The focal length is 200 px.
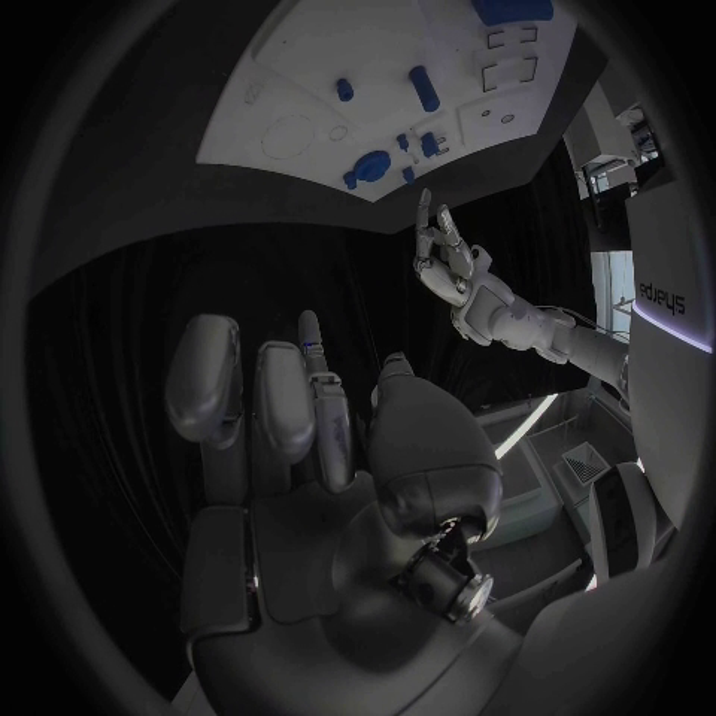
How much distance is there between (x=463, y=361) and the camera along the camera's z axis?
3.626ft

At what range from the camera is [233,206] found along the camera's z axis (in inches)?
9.31

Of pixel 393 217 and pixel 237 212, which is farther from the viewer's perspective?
pixel 393 217

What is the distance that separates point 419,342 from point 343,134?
979 millimetres

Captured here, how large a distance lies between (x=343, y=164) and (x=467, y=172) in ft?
1.126

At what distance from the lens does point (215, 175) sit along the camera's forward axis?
16.3 centimetres

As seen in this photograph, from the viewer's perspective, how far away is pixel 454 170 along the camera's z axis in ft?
1.157

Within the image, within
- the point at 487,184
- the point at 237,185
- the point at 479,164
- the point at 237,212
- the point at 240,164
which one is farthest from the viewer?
the point at 487,184

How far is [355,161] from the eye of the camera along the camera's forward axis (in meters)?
0.252

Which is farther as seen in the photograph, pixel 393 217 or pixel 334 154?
pixel 393 217

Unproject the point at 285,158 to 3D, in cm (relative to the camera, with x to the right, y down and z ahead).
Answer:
(-8.5, -19.9, 19.4)

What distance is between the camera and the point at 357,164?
0.837ft

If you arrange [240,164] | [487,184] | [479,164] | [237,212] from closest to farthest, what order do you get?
[240,164] < [237,212] < [479,164] < [487,184]

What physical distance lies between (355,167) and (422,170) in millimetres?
170

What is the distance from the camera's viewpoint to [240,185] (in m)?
0.204

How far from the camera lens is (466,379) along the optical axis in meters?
1.151

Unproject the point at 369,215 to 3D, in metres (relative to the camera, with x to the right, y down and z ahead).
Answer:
(0.044, -0.324, 0.515)

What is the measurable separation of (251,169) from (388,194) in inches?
12.99

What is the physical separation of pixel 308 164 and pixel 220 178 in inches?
4.64

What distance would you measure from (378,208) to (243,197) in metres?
0.363

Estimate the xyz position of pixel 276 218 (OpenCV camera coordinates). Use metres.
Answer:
(-0.150, -0.218, 0.337)

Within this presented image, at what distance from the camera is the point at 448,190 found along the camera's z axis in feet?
1.524

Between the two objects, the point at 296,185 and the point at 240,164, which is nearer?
the point at 240,164
